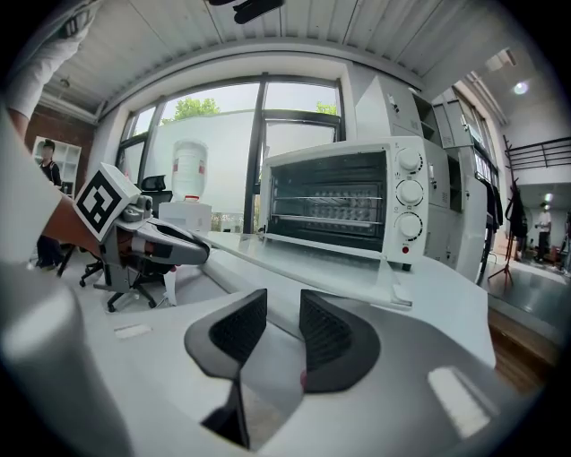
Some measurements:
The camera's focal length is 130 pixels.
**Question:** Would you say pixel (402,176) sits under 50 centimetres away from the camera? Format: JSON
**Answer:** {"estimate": true}

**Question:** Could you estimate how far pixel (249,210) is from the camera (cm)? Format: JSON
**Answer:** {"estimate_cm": 126.5}

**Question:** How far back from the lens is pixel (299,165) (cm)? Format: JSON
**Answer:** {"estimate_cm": 35.4}

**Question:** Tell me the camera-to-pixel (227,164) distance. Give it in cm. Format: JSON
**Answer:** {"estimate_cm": 128.3}

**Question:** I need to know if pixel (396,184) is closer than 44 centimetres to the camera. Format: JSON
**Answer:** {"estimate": true}

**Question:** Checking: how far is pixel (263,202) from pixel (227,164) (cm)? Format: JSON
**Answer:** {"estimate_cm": 118.3}

